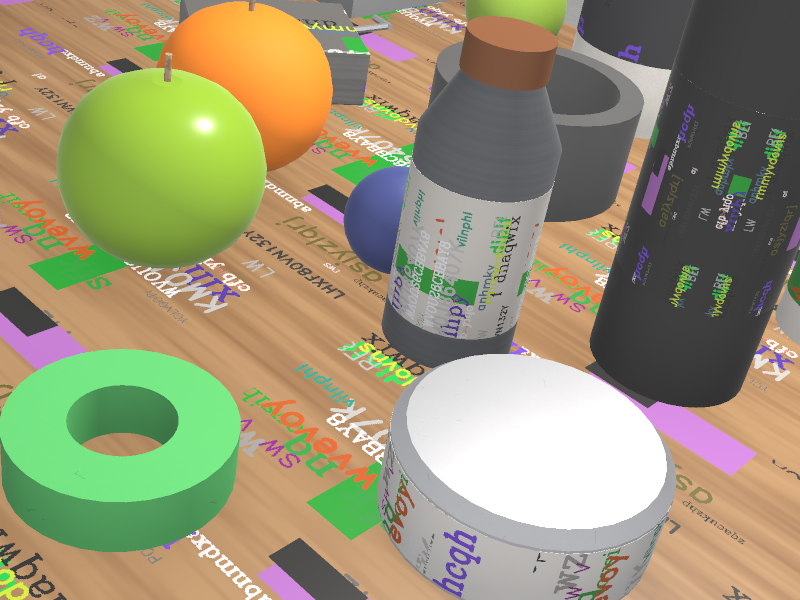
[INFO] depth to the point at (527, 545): 29.9 cm
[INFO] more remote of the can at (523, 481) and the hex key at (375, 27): the hex key
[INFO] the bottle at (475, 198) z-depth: 37.1 cm
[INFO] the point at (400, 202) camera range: 43.1 cm
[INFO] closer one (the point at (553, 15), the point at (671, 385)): the point at (671, 385)
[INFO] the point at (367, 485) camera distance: 35.4 cm
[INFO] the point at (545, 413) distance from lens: 34.0 cm
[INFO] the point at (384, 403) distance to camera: 38.9 cm
